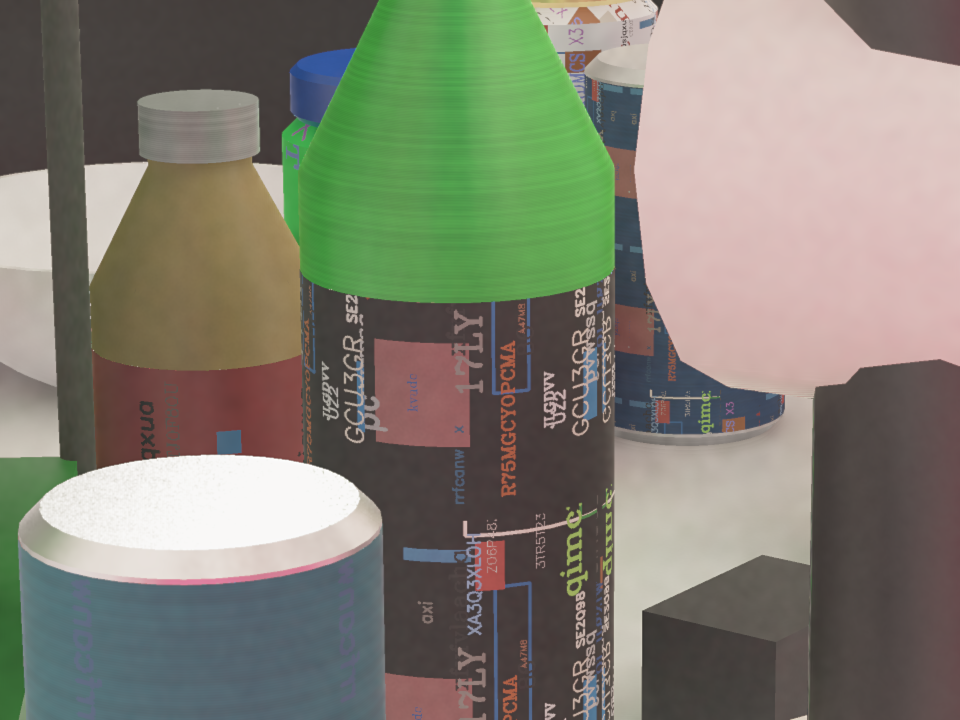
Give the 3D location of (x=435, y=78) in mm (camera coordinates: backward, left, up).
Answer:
(-701, 9, 60)

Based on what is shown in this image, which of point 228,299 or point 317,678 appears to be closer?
point 317,678

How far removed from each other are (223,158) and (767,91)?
0.227m

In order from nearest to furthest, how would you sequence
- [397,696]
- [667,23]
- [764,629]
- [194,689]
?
[194,689] < [667,23] < [397,696] < [764,629]

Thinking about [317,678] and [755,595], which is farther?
[755,595]

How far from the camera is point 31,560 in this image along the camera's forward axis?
1.926 ft

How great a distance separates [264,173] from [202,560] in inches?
26.34

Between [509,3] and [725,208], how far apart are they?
0.106 meters

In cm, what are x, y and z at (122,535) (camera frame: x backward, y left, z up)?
(-58.2, 6.3, -3.1)

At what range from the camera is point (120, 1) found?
1.394m

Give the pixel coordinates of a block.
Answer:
(730, 646)

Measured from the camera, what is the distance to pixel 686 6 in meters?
0.629

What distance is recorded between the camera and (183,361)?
809 mm

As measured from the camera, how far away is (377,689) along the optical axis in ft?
1.975

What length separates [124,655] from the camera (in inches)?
22.68

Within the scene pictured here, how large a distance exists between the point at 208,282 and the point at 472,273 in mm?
126

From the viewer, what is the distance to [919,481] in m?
0.629

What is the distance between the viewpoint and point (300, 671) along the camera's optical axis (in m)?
0.581
